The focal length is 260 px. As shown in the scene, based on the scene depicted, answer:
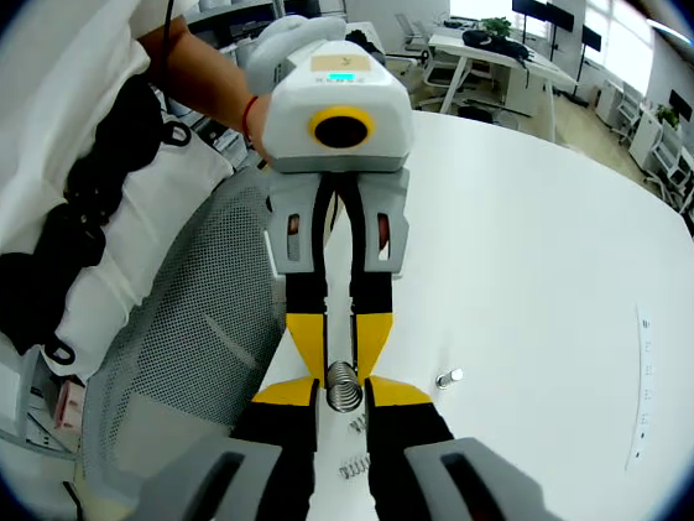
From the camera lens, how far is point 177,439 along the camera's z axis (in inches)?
8.04

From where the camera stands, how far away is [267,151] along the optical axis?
12.2 centimetres

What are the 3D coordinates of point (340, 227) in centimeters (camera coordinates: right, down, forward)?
(-0.9, -5.1, 40.0)

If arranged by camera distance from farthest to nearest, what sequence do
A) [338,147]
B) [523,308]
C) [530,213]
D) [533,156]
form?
[533,156], [530,213], [523,308], [338,147]

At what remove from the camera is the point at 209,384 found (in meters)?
0.267

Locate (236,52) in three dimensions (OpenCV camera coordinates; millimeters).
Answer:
(-733, -1396, 1219)

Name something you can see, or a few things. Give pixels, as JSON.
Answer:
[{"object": "mesh chair", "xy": [178, 359]}]

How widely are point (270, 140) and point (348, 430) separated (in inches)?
10.92

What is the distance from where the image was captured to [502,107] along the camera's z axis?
6.609 feet

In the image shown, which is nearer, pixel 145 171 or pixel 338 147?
pixel 338 147

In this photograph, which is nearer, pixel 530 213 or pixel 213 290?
pixel 213 290

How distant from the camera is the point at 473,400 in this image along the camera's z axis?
0.786ft

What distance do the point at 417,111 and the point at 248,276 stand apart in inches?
23.21

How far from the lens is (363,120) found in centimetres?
9.8

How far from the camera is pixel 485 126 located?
53.7cm

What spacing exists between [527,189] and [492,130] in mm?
228

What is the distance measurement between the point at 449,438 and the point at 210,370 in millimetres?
303

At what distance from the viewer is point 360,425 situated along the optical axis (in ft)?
0.798
